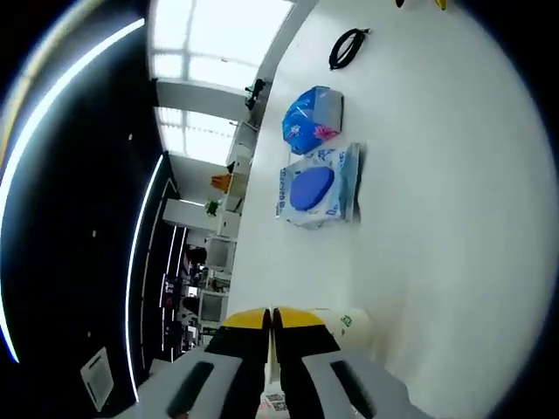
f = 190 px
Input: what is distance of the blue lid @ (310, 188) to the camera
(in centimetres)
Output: About 29.7 cm.
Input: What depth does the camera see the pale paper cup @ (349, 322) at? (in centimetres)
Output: The pale paper cup @ (349, 322) sits about 13.3 cm away.
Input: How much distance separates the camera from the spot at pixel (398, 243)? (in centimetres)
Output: Estimated at 14.5 cm.
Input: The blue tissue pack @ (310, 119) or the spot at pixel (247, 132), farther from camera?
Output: Probably the spot at pixel (247, 132).
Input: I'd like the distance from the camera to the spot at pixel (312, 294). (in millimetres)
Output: It's about 257 mm away.
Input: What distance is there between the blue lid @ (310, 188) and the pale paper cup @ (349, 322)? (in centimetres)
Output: roughly 21.7 cm
